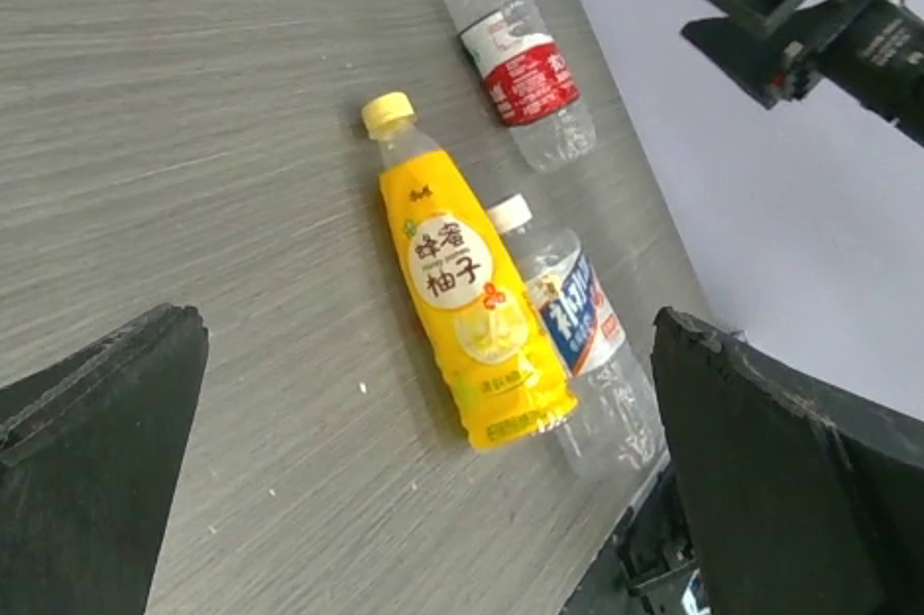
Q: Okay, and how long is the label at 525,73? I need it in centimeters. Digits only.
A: 8.7
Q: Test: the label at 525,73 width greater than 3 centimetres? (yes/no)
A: Yes
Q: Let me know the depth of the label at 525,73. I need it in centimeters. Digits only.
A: 57.9
